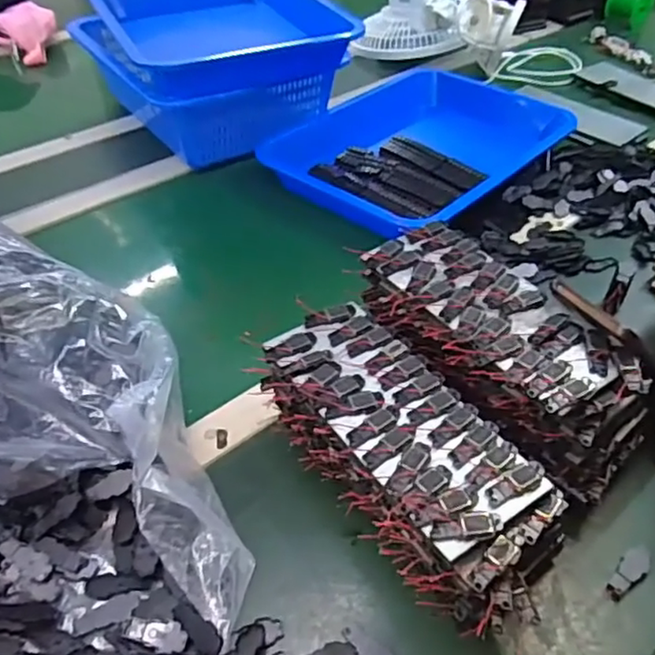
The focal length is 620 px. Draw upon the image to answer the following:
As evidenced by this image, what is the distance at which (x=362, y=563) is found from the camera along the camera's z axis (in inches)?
15.95

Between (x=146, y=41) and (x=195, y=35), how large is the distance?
0.068 metres

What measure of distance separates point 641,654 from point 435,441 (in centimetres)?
17.6

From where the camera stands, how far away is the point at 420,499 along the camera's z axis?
344 mm

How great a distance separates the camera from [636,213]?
691 millimetres

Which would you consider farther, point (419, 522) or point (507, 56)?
point (507, 56)

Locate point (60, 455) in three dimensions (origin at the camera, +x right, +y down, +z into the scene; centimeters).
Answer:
(-16.7, 8.1, 39.3)

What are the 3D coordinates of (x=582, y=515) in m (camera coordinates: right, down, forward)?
(0.179, 0.131, 0.424)

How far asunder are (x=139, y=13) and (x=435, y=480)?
2.645 ft

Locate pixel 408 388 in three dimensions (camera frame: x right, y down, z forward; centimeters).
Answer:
(5.4, 4.1, 40.7)

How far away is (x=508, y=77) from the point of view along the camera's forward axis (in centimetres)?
100.9

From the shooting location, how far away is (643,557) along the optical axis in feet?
1.304

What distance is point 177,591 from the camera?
0.374m

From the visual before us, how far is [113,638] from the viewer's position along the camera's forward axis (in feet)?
1.207

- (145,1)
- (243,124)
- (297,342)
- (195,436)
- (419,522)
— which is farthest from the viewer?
(145,1)

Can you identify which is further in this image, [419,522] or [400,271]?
[400,271]

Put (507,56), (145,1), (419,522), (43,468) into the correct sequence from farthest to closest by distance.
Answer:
1. (507,56)
2. (145,1)
3. (43,468)
4. (419,522)

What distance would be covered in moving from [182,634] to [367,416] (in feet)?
0.552

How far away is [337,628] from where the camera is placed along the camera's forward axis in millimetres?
373

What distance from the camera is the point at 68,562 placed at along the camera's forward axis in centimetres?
40.0

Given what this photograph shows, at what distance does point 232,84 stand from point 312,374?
1.575ft

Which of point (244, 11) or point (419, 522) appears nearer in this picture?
point (419, 522)

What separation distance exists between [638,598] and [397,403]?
0.641ft
